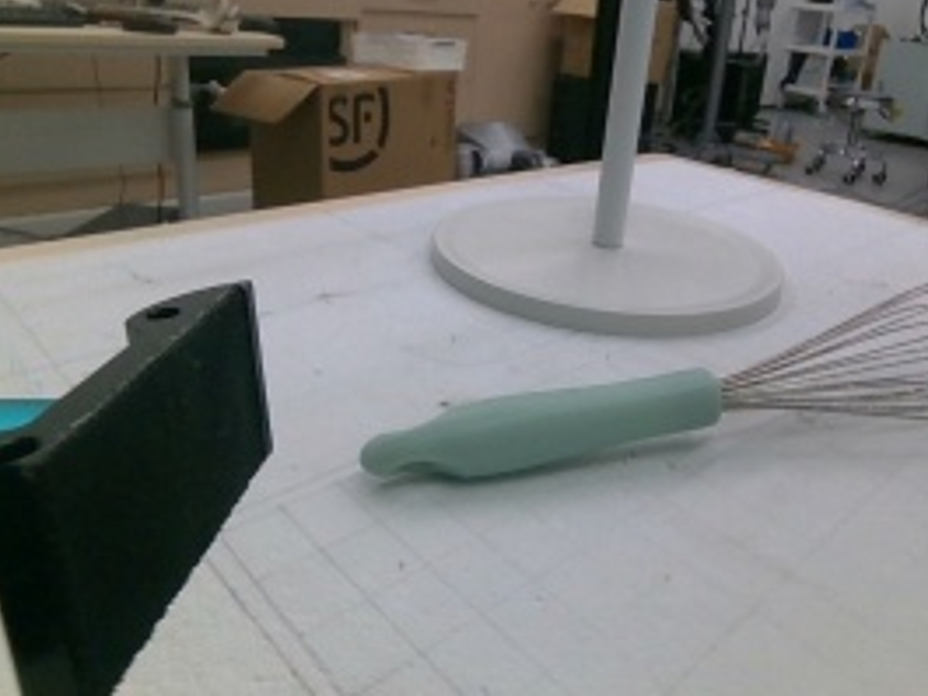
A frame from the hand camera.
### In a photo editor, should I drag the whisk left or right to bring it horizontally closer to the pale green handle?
left

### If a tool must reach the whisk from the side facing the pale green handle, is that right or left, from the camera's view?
left

